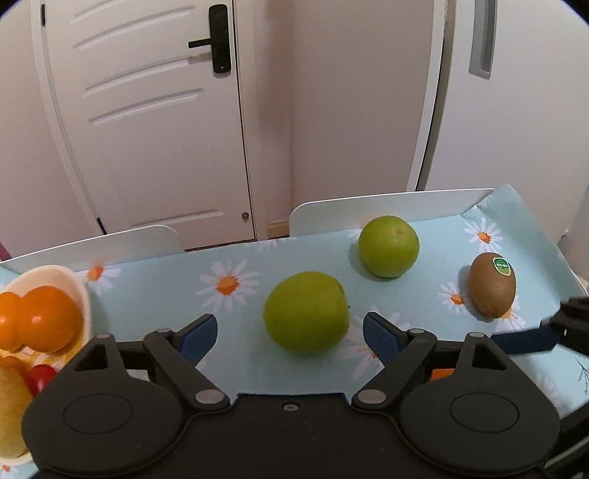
Drawing a vertical line through the kiwi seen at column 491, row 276, how many of the round green fruit seen at column 305, row 310 and the kiwi lie strictly to its right in the picture: one or none?
Answer: None
If I put my fingers on the left side of the kiwi, from the camera's view, are they between the kiwi and the black lever handle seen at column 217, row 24?
Answer: Yes
Would it be accurate to say the black lever handle is farther from the camera than the kiwi?
Answer: Yes
If the black lever handle and the kiwi swapped places, would the black lever handle look bigger to the camera afterward?
Answer: Yes
